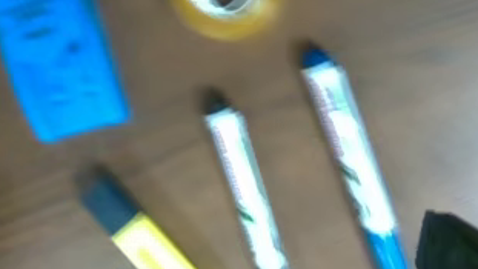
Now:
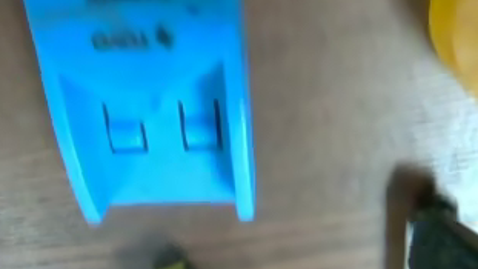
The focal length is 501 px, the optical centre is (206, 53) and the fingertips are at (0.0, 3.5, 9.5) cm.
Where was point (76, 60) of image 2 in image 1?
[18, 48]
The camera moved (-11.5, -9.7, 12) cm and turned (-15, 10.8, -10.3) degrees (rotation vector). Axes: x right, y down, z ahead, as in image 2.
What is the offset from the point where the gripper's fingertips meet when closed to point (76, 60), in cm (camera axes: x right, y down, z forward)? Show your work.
In image 1: (18, 48)
Lens distortion: small
Without the rotation = (18, 48) rotated by (15, -10.8, 10.3) degrees = (-95, -143)
Shift in y = -143 - 60 = -203 px
Pixels from centre = -143 - 53 = -196 px
Depth = (focal length * move down - pixels from centre * move ahead) / shift = (501 * (-9.7) - (-196) * 12) / (-203) = (-4859.7 - (-2352)) / (-203) = -2507.7 / (-203) = 12.4 cm
Right of the camera = (x - centre x) * depth / focal length = (76 - 206) * 12.4 / 501 = -3.2 cm
Down from the camera = (y - centre y) * depth / focal length = (60 - 53) * 12.4 / 501 = 0.2 cm
Offset = (right, down, depth) - fingertips = (-3.2, 0.2, 12.4) - (0.0, 3.5, 9.5) = (-3.2, -3.3, 2.9) cm
Is that point where the fingertips would close? no
